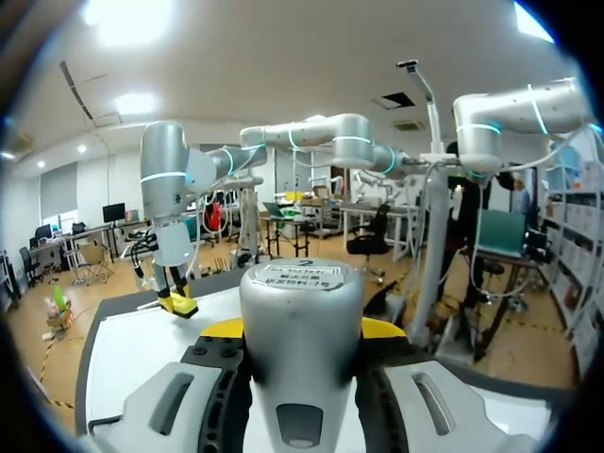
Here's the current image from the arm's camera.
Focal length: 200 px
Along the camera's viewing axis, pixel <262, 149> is 0.71 m out.
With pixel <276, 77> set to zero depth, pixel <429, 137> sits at 1.57 m.
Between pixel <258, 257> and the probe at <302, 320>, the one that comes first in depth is the probe at <302, 320>.
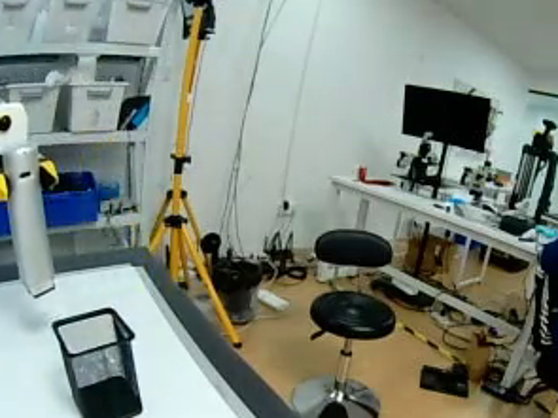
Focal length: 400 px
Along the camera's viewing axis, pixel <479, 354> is 1.68 m out.
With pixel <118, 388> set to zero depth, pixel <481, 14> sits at 3.13 m.
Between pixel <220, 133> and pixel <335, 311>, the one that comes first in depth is pixel <335, 311>.
